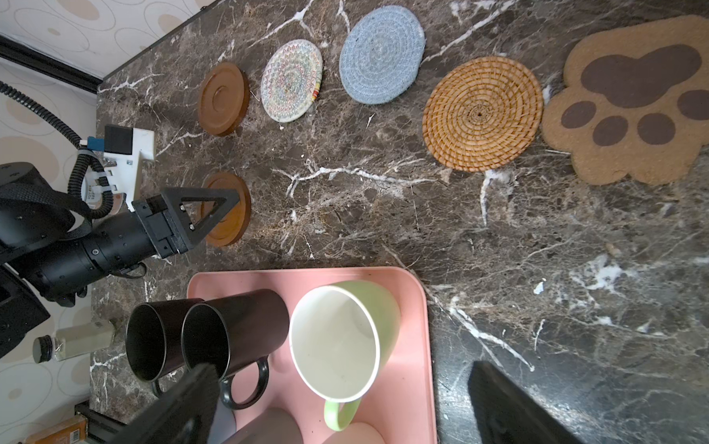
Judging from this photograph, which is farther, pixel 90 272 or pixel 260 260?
pixel 260 260

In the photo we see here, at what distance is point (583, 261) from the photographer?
0.23 metres

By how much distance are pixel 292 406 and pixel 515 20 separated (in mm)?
477

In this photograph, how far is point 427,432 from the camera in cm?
27.1

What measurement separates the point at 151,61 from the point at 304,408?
26.31 inches

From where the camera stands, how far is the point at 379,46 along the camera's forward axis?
1.040ft

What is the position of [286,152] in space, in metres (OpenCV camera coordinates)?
(-0.096, -0.090, 0.372)

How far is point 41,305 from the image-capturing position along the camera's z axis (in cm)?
23.8

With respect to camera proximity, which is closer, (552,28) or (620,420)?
(620,420)

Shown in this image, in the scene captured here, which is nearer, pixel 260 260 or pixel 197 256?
pixel 260 260

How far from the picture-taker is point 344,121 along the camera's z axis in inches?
13.26

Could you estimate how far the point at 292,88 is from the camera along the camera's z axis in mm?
366

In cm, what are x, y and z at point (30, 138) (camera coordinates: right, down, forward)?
(-72.1, -17.4, 56.5)

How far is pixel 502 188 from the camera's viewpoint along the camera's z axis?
0.26 m

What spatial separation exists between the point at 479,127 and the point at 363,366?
23.9 cm

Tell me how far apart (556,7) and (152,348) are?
1.889 ft

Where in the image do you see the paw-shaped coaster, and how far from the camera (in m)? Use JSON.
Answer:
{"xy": [630, 100], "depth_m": 0.223}

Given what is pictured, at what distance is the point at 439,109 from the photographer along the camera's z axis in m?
0.29
